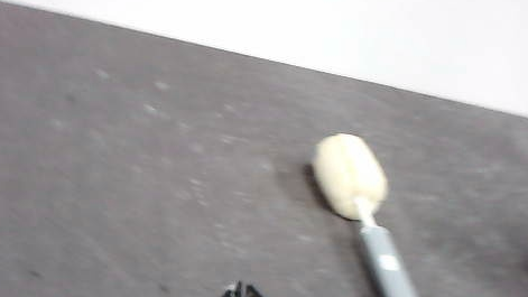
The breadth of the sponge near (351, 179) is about 0.06 m.
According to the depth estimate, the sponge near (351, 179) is 0.43 m from the camera.
